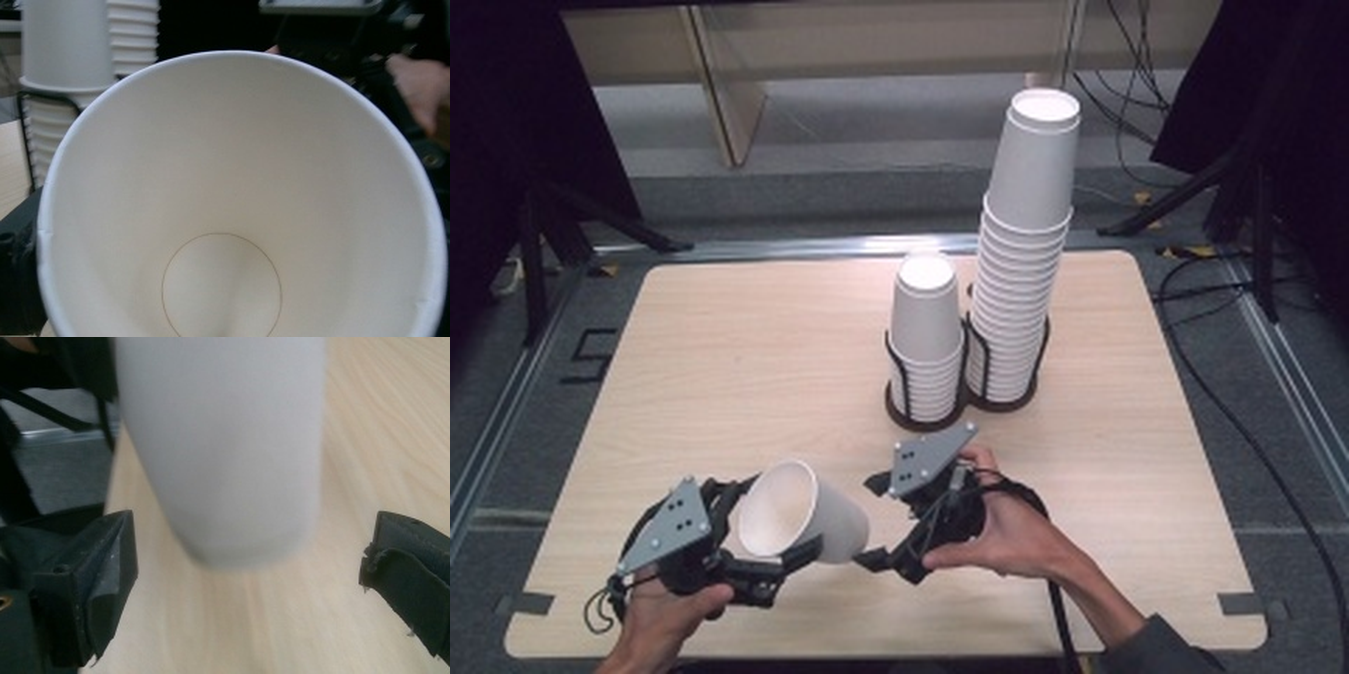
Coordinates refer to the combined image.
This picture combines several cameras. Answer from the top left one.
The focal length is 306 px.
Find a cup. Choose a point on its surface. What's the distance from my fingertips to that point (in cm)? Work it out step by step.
Where the fingertips would meet: pixel (210, 189), depth ~ 11.4 cm
Cup: pixel (224, 197), depth ~ 12.0 cm
Forward = object depth - fingertip depth = 12.0 - 11.4 = 0.6 cm
Right of the fingertips ~ 0.6 cm
Down from the fingertips ~ 0.4 cm
Straight-line distance = sqrt(forward**2 + right**2 + down**2) = sqrt(0.6**2 + 0.6**2 + 0.4**2) = 0.9 cm
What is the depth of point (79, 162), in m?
0.08
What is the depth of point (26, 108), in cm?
26.5
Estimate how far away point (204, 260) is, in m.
0.13
